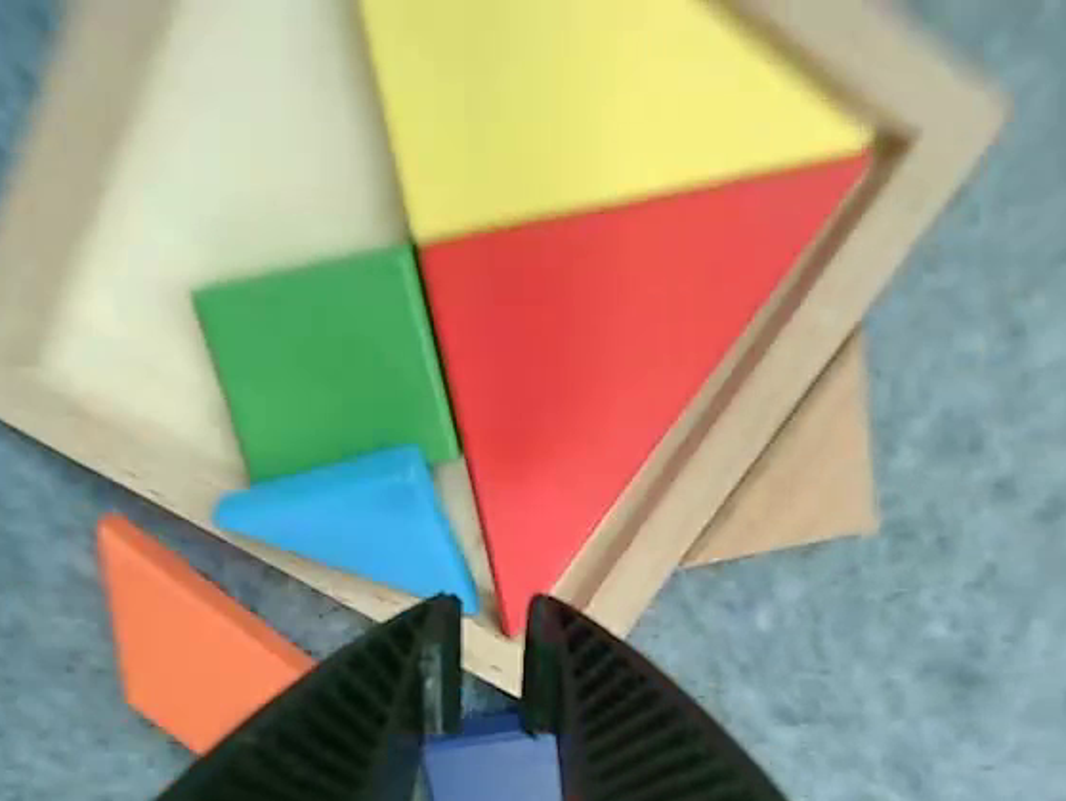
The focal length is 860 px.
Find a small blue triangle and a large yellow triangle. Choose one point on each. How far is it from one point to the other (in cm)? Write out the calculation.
Small blue triangle: pixel (360, 520), depth ≈ 13.8 cm
Large yellow triangle: pixel (589, 96), depth ≈ 12.3 cm
Offset across the image ≈ 7.1 cm
Depth offset = 13.8 − 12.3 = 1.5 cm
Total distance = √(offset across the image² + depth offset²) = √(7.1² + 1.5²) = 7.3 cm
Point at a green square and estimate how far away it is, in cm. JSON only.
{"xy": [323, 366], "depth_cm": 13.6}
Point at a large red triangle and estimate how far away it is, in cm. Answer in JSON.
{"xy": [610, 366], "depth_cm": 13.6}
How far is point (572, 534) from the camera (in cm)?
14.6
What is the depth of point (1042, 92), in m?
0.131
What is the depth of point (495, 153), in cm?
12.5
